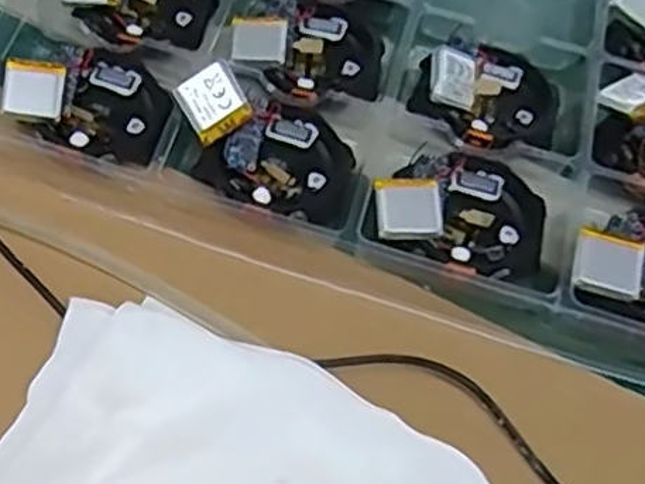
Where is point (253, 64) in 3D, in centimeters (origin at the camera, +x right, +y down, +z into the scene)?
(-2.8, -6.7, 31.7)

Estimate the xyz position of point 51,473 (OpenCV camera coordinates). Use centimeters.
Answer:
(-8.1, 7.0, 22.8)

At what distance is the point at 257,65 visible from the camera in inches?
12.50

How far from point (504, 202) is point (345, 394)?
0.101 metres

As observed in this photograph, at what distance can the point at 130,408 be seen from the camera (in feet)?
0.794

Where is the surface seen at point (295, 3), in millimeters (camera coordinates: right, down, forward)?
(-13, -94, 340)

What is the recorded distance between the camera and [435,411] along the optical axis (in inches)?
10.41

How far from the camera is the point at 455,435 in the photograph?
0.262 metres

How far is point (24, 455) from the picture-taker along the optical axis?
0.744 feet

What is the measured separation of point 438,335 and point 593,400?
5.4 centimetres

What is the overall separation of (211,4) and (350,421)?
0.177 m

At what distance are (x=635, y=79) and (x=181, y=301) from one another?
19.9 cm

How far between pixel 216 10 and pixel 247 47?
23 millimetres

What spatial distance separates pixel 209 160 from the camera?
11.76 inches

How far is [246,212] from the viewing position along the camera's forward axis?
286 mm

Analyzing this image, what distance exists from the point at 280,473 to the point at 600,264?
0.130m

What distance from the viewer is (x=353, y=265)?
0.293 m

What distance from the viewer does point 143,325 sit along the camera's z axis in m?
0.254
